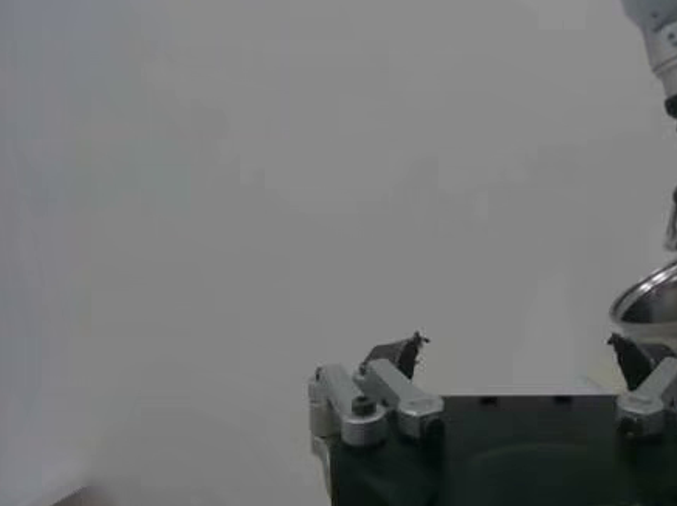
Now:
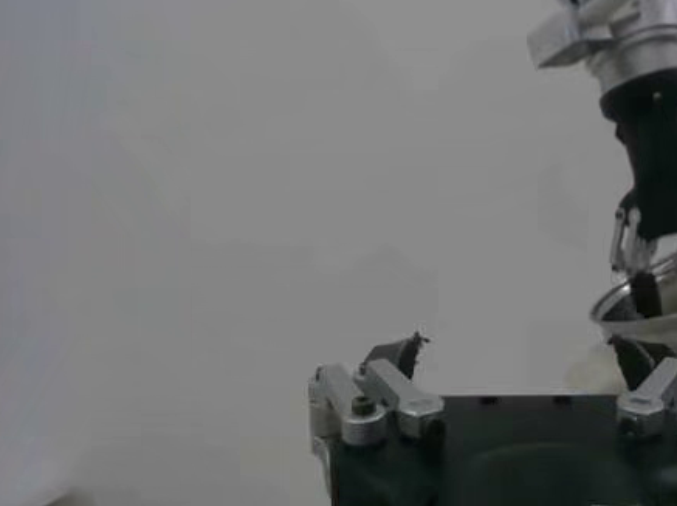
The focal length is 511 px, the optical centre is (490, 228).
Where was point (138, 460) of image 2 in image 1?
[149, 456]
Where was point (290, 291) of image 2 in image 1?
[300, 288]
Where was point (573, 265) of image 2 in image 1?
[584, 262]
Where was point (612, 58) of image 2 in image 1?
moved
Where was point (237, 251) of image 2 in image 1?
[247, 248]
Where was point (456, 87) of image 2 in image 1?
[466, 82]
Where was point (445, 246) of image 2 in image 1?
[455, 243]
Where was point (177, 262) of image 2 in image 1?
[186, 258]
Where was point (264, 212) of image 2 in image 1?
[273, 209]
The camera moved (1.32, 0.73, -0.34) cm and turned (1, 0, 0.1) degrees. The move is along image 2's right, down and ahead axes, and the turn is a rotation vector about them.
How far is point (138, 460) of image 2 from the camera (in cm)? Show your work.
Same point in image 1: (149, 456)
Lens distortion: small
Without the rotation = (149, 456) rotated by (-1, 0, -0.1) degrees = (147, 467)
Disparity in x = 147 - 138 = 9 px, too small to triangulate
Depth by eye ≈ 58.8 cm
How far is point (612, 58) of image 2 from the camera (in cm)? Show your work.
Same point in image 1: it moved, so can't triangulate
Depth by eye ≈ 34.2 cm
